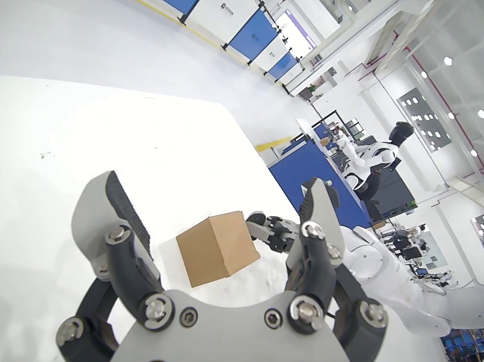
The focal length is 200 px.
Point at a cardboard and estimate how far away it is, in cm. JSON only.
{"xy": [218, 246], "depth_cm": 26.8}
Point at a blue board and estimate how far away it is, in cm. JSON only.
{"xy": [257, 33], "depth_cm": 440.0}
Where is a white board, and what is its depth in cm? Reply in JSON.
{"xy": [225, 6], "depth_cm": 333.6}
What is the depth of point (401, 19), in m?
5.678
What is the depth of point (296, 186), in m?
1.231
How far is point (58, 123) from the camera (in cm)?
27.1
